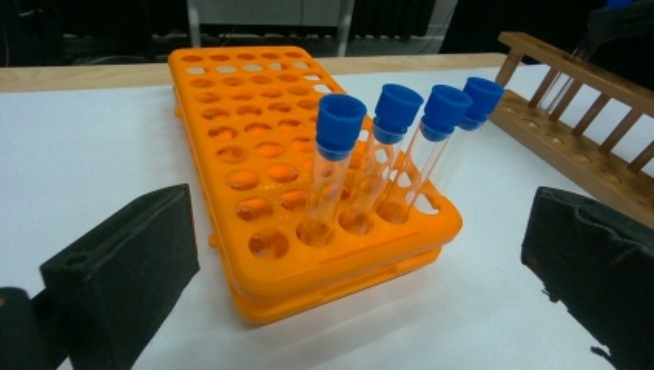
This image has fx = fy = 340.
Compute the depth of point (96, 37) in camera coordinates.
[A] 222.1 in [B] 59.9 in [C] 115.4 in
[B] 59.9 in
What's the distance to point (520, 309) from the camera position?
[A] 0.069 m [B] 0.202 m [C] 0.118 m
[B] 0.202 m
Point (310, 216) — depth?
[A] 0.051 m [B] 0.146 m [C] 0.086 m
[B] 0.146 m
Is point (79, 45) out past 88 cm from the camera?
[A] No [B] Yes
[B] Yes
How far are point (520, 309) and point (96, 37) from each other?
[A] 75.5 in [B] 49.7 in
[A] 75.5 in
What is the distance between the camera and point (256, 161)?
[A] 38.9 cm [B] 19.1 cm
[B] 19.1 cm
